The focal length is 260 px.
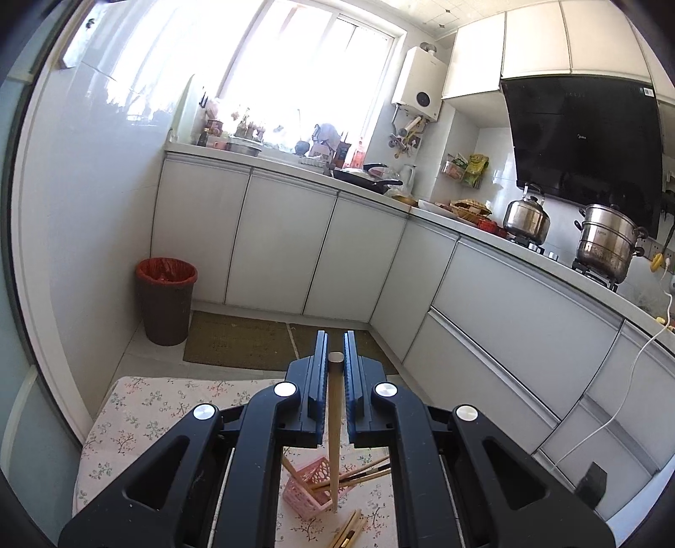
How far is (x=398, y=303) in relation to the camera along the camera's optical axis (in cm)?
124.5

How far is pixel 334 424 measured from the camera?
0.115 m

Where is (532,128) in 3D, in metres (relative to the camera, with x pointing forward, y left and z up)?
(0.868, -0.975, 0.738)

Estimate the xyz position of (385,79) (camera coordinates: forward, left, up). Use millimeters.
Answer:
(1470, -350, 1432)

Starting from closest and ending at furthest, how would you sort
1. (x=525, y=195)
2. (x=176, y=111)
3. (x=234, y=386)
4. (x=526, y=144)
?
1. (x=234, y=386)
2. (x=176, y=111)
3. (x=525, y=195)
4. (x=526, y=144)

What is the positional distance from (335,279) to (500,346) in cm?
82.3

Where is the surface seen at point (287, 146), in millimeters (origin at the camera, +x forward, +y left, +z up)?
(1499, 323, 826)

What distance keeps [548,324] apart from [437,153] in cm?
133.3

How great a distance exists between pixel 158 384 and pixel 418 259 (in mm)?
1100

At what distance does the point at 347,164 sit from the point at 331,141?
11.81 inches

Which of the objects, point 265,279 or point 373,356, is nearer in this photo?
point 265,279

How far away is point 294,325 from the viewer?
133.7 centimetres

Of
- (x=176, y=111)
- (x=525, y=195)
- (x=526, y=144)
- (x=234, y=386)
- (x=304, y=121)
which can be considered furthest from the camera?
(x=304, y=121)

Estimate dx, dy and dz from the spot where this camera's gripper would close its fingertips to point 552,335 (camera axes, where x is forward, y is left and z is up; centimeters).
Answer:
(40.2, -60.5, -13.2)

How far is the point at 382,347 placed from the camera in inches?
53.03

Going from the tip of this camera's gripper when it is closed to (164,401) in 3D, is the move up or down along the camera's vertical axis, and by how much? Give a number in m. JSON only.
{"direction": "down", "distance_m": 0.220}

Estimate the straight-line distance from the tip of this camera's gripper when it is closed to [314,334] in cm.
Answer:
121.7

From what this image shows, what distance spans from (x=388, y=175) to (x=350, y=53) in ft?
3.585

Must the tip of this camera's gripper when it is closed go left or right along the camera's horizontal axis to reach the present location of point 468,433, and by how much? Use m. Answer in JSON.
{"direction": "right", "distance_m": 0.032}

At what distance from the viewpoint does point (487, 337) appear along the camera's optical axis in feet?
2.465

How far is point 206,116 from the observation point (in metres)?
1.176

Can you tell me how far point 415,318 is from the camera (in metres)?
1.119

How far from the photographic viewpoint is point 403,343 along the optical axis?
1.165 meters

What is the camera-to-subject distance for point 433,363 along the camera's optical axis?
3.141ft

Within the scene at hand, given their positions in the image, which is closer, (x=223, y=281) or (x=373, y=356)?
(x=223, y=281)

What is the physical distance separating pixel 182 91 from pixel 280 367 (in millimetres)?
1210

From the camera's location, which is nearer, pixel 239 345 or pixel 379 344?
pixel 239 345
